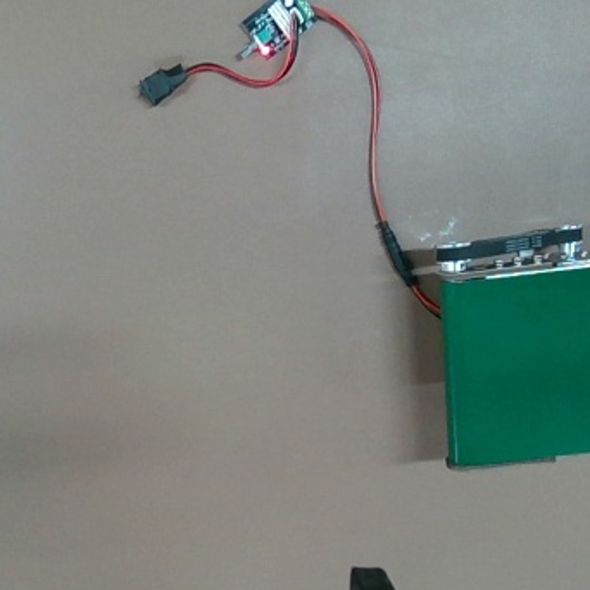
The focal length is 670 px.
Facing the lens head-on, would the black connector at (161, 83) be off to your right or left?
right
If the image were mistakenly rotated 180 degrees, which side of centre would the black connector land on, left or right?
right
